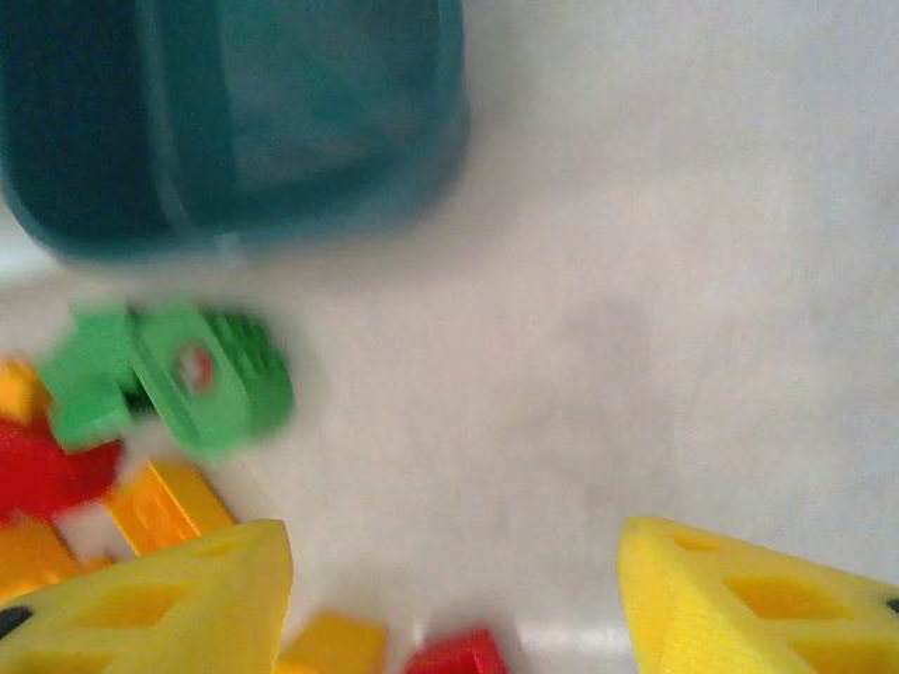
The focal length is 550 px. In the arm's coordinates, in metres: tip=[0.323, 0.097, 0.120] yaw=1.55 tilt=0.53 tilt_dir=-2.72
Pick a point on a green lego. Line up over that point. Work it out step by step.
Green lego: pixel (183, 372)
Spot straight below the gripper: (526, 436)
Gap right in the image ≈ -0.125 m
Gap up in the image ≈ 0.024 m
Image right, in the arm's axes = (cos(yaw), sin(yaw)) = (cos(1.55), sin(1.55)) = (0.021, 1.000)
Image up, in the arm's axes = (-sin(yaw), cos(yaw)) = (-1.000, 0.021)
Move = gap right × image right + gap up × image up = -0.125 × (0.021, 1.000) + 0.024 × (-1.000, 0.021) = (-0.027, -0.124) m
New position = tip + move = (0.323, 0.097) + (-0.027, -0.124) = (0.296, -0.027) m
Length of the move = √((-0.027)² + (-0.124)²) = 0.127 m
Lined up to begin with (within 0.02 m)? 0.127 ≥ 0.02, so no
